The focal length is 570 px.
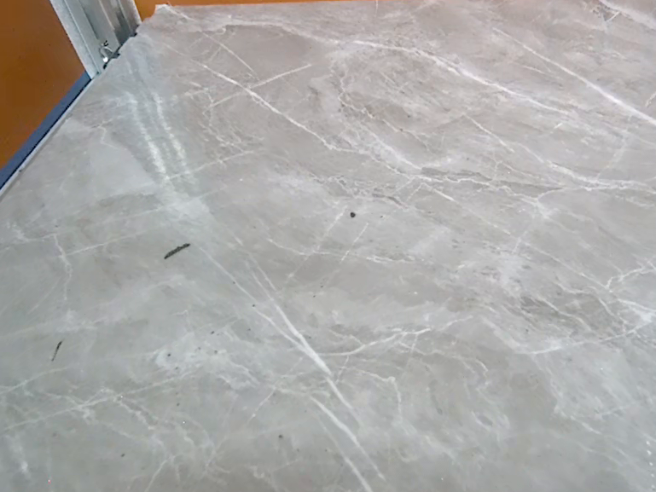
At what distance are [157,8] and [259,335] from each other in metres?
0.310

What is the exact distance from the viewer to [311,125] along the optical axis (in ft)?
1.032

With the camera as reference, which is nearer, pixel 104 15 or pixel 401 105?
pixel 401 105

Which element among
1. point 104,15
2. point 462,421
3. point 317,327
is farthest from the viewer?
point 104,15

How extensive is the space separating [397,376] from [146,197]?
0.161 meters

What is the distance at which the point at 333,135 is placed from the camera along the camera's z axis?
30.5 centimetres

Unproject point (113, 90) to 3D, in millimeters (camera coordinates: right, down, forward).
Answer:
(-127, -87, 376)

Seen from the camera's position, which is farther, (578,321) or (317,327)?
(317,327)

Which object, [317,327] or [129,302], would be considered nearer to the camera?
[317,327]

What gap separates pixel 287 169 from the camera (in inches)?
11.48

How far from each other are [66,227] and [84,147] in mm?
64

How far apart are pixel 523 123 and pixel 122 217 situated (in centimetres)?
20.0

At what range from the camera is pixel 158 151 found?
1.059 feet

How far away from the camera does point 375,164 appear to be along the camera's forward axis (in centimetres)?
28.2

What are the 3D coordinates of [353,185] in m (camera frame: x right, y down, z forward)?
(0.014, -0.026, 0.274)

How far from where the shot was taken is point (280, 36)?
0.391 metres

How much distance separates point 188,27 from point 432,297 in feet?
0.943

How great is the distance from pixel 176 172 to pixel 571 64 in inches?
8.67

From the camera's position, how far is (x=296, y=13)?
1.349 ft

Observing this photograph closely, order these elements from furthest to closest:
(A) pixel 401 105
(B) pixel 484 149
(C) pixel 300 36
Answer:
(C) pixel 300 36, (A) pixel 401 105, (B) pixel 484 149

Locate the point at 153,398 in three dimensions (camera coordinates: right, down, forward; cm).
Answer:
(-6.1, 5.2, 21.4)

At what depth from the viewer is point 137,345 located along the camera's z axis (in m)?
0.233

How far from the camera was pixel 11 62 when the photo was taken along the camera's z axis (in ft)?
1.266
